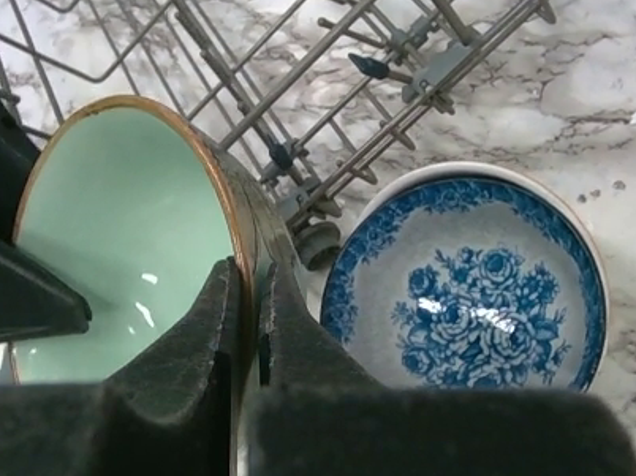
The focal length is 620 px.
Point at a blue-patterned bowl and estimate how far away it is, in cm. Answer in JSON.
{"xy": [469, 283], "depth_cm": 30.2}
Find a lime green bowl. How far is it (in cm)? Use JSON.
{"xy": [135, 203], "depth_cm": 20.1}
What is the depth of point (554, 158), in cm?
34.4
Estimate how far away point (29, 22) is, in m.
0.695
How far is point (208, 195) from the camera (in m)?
0.187
